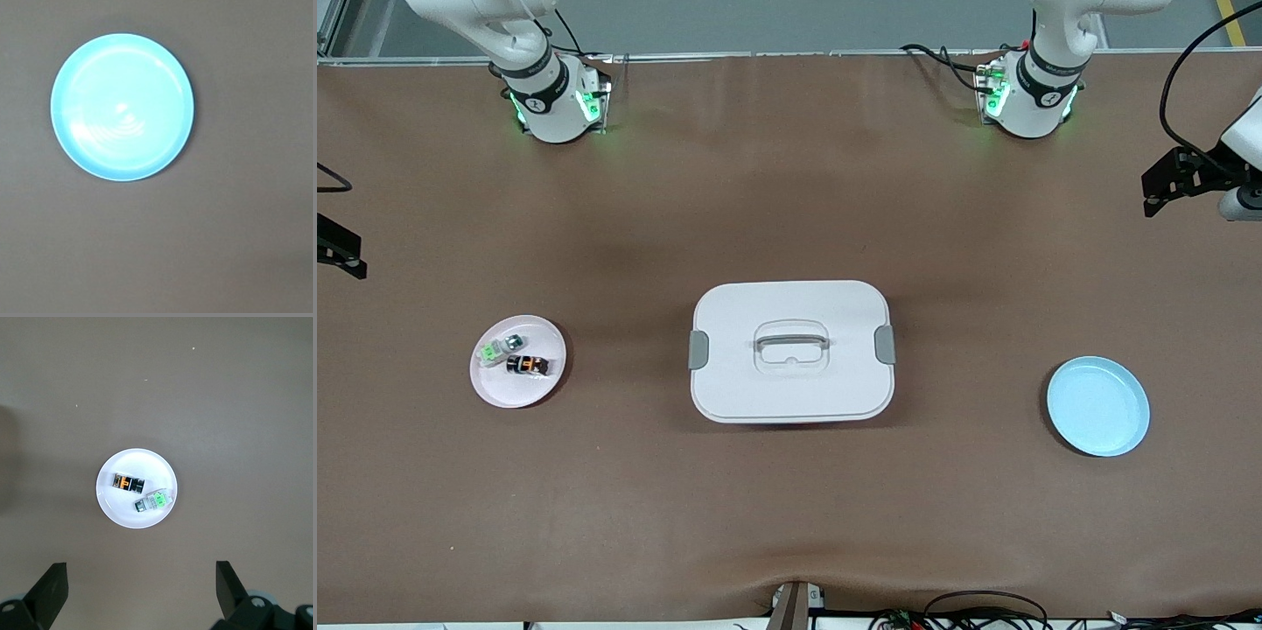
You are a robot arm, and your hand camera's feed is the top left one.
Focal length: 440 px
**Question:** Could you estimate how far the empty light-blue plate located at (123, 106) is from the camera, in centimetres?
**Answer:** 57.2

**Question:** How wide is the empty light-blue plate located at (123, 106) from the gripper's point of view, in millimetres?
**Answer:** 187

